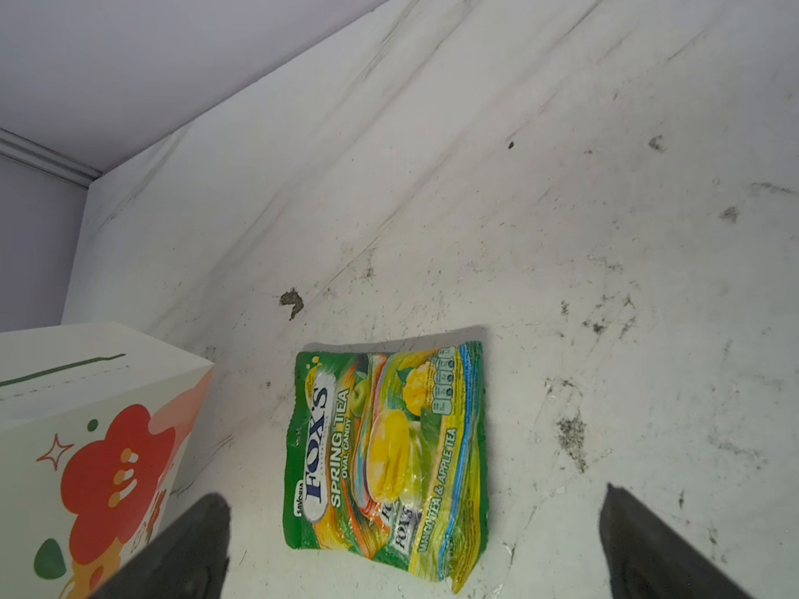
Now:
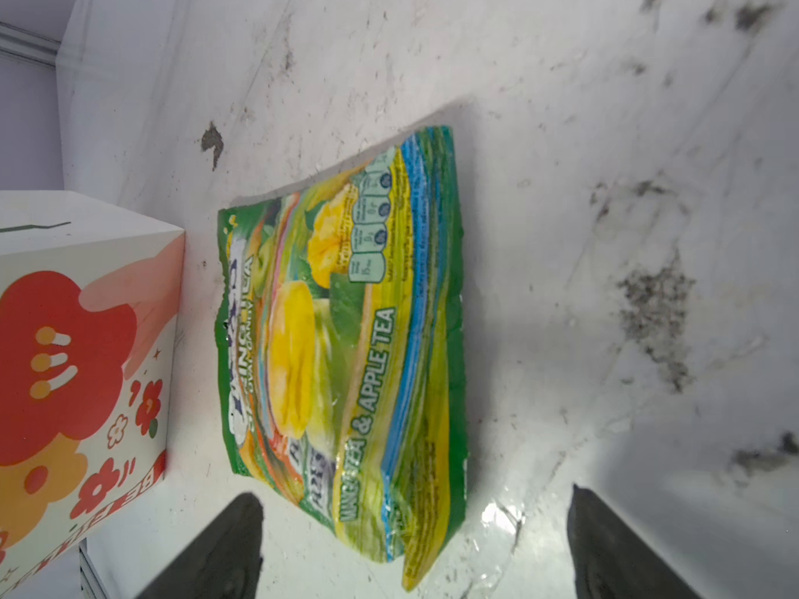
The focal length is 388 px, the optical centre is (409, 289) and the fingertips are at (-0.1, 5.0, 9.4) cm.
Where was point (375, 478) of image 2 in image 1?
[444, 521]
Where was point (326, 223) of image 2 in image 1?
[416, 380]
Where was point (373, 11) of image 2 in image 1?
[433, 268]
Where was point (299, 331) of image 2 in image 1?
[397, 438]
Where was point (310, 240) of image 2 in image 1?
[404, 387]
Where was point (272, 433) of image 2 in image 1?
[365, 502]
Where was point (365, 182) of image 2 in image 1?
[439, 362]
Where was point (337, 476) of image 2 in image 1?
[422, 521]
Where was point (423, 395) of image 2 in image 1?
[468, 475]
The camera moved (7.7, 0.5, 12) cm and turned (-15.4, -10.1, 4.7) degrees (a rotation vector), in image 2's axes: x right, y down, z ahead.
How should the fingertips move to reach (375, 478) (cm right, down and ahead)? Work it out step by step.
In image 1: (444, 521)
Lens distortion: small
Corrected for the turn = (444, 521) rotated by (15.4, 10.1, -4.7) degrees = (521, 396)
Shift in x = 521 - 375 = 146 px
Pixels from centre = 521 - 409 = 112 px
Depth = (focal length · move right - pixels from centre · move ahead) / shift = (388 · 7.7 - 112 · 12) / 146 = (2987.6 - 1344) / 146 = 1643.6 / 146 = 11.3 cm
Right of the camera ≈ -1.0 cm
Down from the camera ≈ 5.2 cm
Offset = (right, down, depth) - fingertips = (-1.0, 5.2, 11.3) - (-0.1, 5.0, 9.4) = (-0.9, 0.2, 1.9) cm
Between the fingers? no
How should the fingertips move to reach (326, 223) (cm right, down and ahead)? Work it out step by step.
In image 1: (416, 380)
Lens distortion: small
Corrected for the turn = (416, 380) rotated by (15.4, 10.1, -4.7) degrees = (488, 271)
Shift in x = 488 - 326 = 162 px
Pixels from centre = 488 - 409 = 79 px
Depth = (focal length · move right - pixels from centre · move ahead) / shift = (388 · 7.7 - 79 · 12) / 162 = (2987.6 - 948) / 162 = 2039.6 / 162 = 12.6 cm
Right of the camera = (x - centre x) · depth / focal length = (326 - 409) · 12.6 / 388 = -2.7 cm
Down from the camera = (y - centre y) · depth / focal length = (223 - 289) · 12.6 / 388 = -2.1 cm
Offset = (right, down, depth) - fingertips = (-2.7, -2.1, 12.6) - (-0.1, 5.0, 9.4) = (-2.6, -7.1, 3.2) cm
Between the fingers? no
